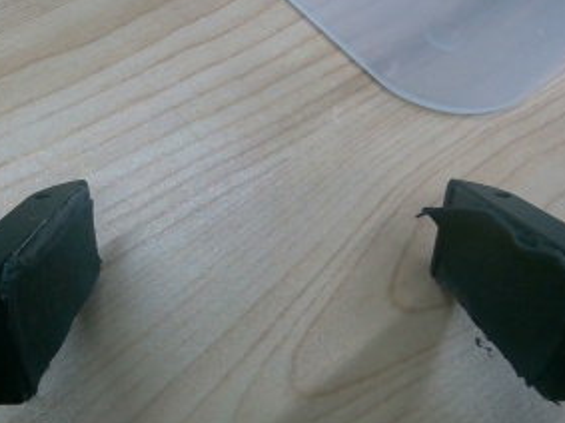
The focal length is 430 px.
[request] ok so the box @ (452, 38) and point (158, 226), which one is further away from the camera in this shot
[reply] The farther one is the box @ (452, 38).
[request] Depth check: which is nearer the camera, point (324, 186) or point (536, 68)?
[reply] That's point (324, 186).
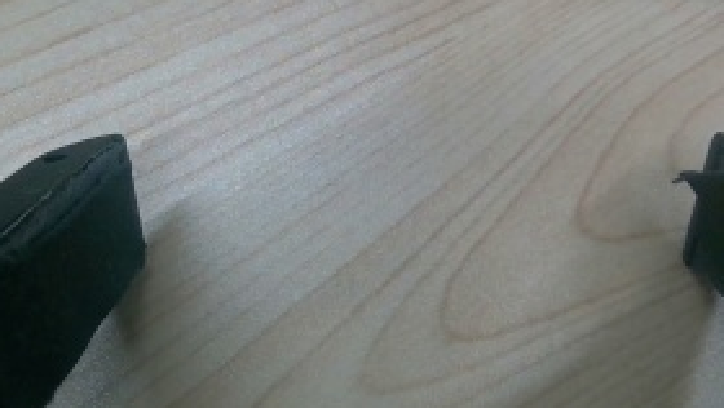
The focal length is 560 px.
[request] ok so point (65, 169) and point (593, 96), which one is further away from the camera in this shot
[reply] The farther one is point (593, 96).
